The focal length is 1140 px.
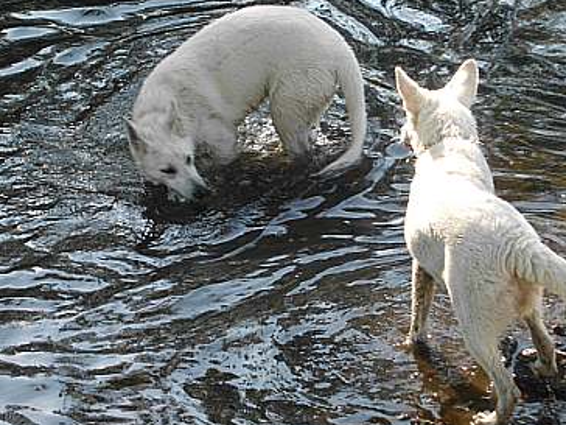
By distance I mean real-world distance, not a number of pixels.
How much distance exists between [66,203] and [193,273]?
1294mm

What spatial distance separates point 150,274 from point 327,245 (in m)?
1.10

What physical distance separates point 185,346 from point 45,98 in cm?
367

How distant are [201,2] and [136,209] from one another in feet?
12.2

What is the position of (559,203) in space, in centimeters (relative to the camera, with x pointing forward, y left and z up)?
(728, -178, 6)

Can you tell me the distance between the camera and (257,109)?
853 centimetres

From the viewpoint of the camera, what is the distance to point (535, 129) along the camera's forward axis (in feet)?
27.2

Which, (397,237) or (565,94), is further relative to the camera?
(565,94)

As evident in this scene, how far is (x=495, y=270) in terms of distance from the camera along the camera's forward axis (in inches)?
195

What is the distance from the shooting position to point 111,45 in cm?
1005

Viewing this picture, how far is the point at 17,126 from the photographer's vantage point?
876 centimetres

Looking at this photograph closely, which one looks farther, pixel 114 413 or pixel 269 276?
pixel 269 276

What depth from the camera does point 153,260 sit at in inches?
281

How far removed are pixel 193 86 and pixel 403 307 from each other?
2.63 metres

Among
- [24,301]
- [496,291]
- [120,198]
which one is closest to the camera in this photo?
[496,291]

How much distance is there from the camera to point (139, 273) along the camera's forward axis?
6.99 metres

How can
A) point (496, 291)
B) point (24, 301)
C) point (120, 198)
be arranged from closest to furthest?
point (496, 291)
point (24, 301)
point (120, 198)

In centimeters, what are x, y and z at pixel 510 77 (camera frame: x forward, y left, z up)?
(908, -183, 109)

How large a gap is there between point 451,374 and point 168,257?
2.18m

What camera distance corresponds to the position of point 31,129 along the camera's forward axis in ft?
28.5

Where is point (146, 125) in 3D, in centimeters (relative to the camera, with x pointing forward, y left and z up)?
(786, 93, 60)

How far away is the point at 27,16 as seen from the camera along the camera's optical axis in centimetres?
1080

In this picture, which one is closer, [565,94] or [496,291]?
[496,291]
